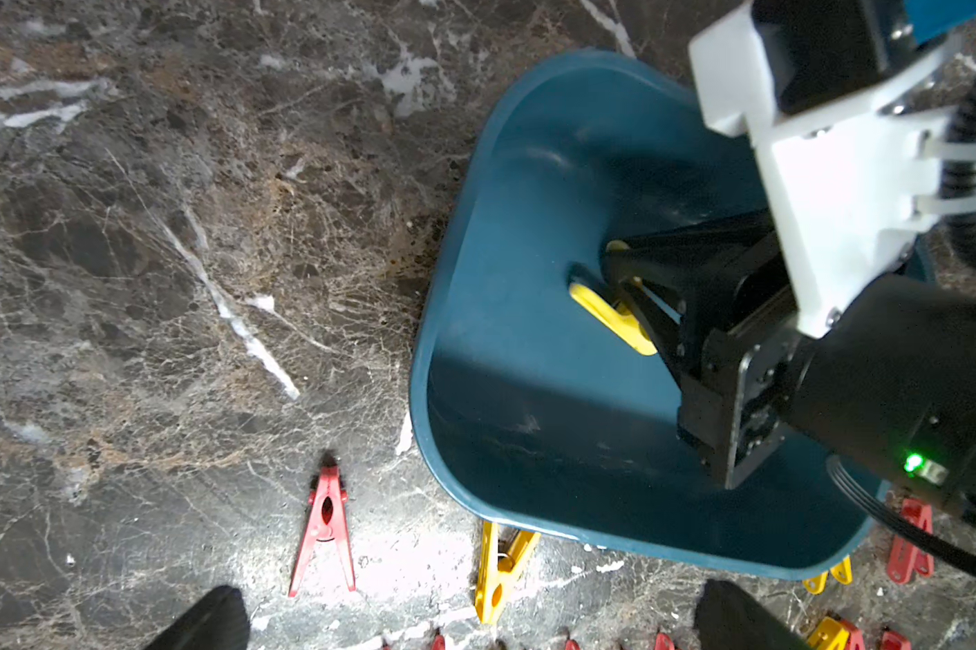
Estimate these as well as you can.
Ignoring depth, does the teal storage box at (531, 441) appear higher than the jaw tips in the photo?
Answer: Yes.
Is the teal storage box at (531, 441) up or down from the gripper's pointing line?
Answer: In the gripper frame, pointing straight at the teal storage box at (531, 441) requires the gripper to move down.
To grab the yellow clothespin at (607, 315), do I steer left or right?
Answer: Going by the photo, right.
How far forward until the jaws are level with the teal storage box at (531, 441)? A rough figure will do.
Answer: Approximately 13 cm.
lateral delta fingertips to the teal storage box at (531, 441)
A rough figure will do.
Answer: For the teal storage box at (531, 441): 3 cm to the right.
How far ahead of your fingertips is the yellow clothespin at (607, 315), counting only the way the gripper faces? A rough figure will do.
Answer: Around 15 cm to go.
